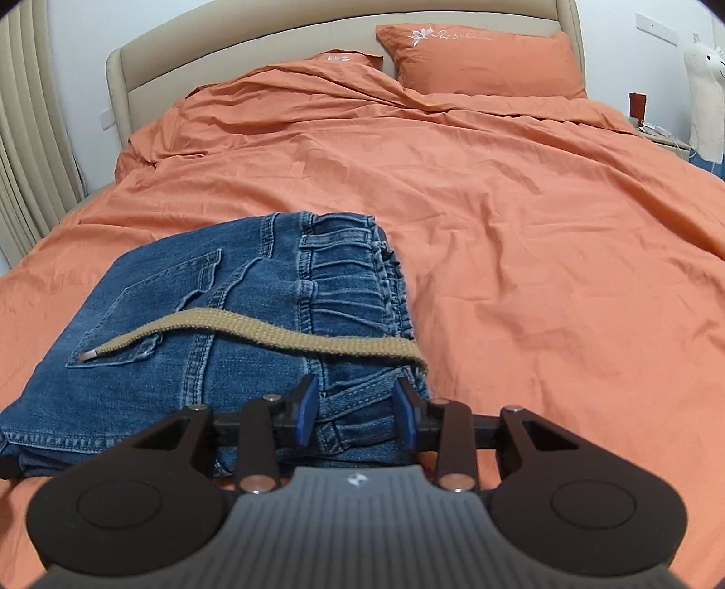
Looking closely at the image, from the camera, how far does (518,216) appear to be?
285mm

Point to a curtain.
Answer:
(26, 158)

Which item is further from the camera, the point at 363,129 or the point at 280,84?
the point at 280,84

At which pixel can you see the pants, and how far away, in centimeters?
[204, 344], 15.3 centimeters

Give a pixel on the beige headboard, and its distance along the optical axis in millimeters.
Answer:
(272, 36), 885 millimeters

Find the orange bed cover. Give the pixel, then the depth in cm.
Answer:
(521, 226), 27.2 cm

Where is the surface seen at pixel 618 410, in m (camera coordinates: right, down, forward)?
(0.132, 0.054, 0.130)

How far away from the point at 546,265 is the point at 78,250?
2.157ft

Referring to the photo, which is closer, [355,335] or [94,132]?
[355,335]

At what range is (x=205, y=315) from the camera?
0.162m

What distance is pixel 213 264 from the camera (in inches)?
9.48

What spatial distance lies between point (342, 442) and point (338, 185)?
1.092 ft

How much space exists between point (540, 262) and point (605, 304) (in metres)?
0.063

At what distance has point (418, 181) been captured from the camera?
1.230 feet

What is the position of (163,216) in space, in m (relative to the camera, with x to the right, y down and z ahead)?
(-0.283, -0.126, 0.415)

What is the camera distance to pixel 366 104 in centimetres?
71.6

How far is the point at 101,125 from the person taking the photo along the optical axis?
1.115 meters

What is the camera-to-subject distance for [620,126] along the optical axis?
56.3cm

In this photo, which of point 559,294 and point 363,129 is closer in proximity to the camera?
point 559,294

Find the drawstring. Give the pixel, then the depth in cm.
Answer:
[272, 333], 15.4 cm

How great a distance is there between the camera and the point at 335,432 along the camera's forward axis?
12.5 cm

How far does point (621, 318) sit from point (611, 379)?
2.32 inches
